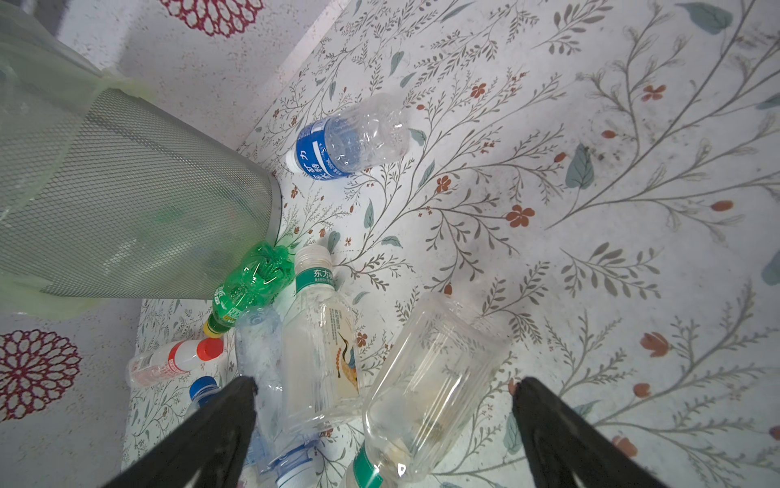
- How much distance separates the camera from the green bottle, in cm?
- ~33.8 cm.
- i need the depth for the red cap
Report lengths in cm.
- ~41.2 cm.
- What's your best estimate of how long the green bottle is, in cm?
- ~16.4 cm.
